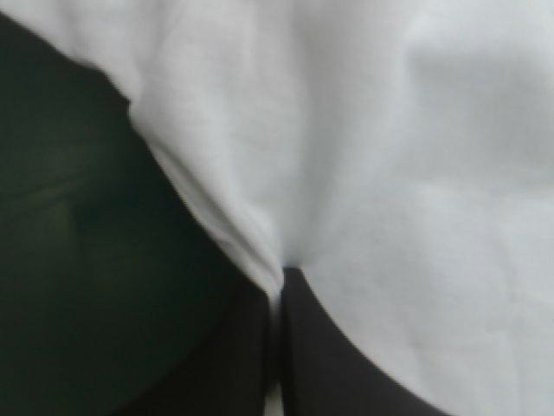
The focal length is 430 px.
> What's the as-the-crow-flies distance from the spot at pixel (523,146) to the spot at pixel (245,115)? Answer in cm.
7.6
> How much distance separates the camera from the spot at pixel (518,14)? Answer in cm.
10.8
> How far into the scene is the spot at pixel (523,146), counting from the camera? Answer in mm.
117
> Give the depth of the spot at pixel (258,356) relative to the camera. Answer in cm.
7.6
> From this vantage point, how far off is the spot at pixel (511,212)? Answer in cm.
12.3
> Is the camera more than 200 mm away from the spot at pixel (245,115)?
No.
